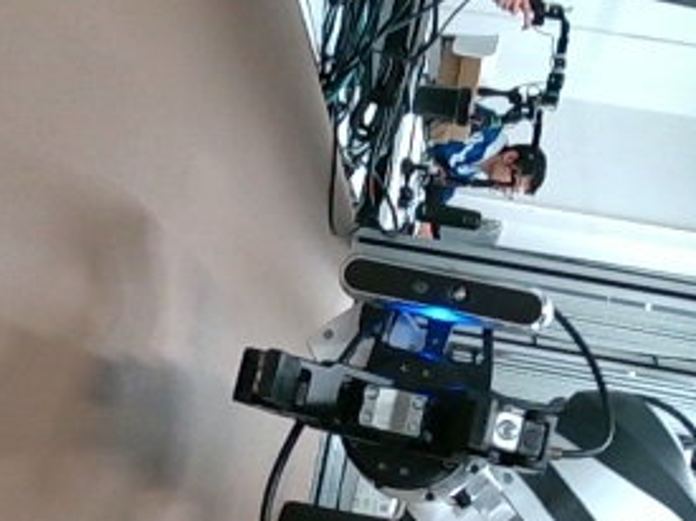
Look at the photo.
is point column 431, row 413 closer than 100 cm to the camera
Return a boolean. True
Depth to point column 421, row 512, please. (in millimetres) Approximately 520 mm
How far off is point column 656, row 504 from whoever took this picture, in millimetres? Approximately 555 mm
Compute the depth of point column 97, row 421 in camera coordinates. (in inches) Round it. Approximately 19 in
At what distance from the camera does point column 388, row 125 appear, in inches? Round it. Approximately 53 in
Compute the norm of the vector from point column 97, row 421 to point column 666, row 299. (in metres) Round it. Approximately 1.15 m
